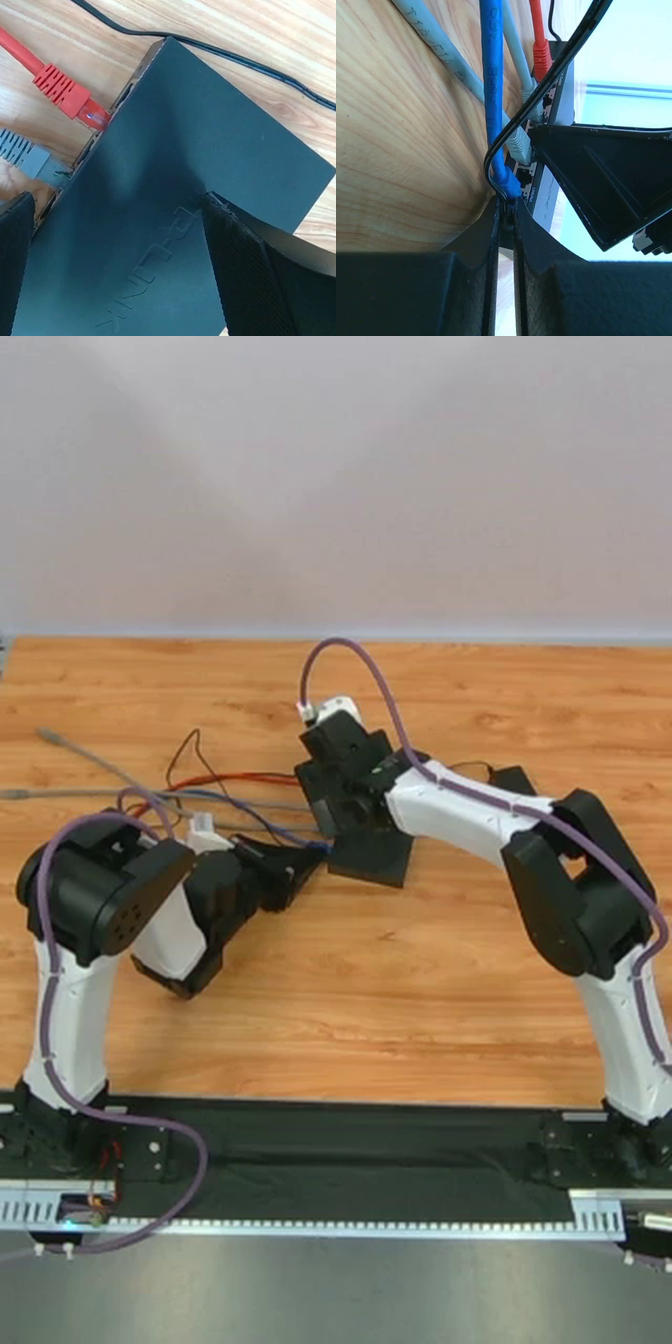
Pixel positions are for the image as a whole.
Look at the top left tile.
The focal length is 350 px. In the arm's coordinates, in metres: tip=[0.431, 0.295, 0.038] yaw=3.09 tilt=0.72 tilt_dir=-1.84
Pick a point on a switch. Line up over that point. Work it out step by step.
Switch: pixel (197, 175)
Where the gripper would land: (118, 203)
Error right in the picture: about 0.031 m
Error up in the picture: about 0.013 m
Picture right, in the arm's axes = (cos(yaw), sin(yaw)) = (cos(3.09), sin(3.09)) = (-0.999, 0.052)
Picture up, in the arm's axes = (-sin(yaw), cos(yaw)) = (-0.052, -0.999)
Move = error right * picture right + error up * picture up = 0.031 * (-0.999, 0.052) + 0.013 * (-0.052, -0.999) = (-0.032, -0.011) m
Target = tip + move = (0.431, 0.295) + (-0.032, -0.011) = (0.399, 0.284) m
Distance to move = sqrt((-0.032)^2 + (-0.011)^2) = 0.034 m
Already lined up (within 0.02 m)? 0.034 >= 0.02, so no
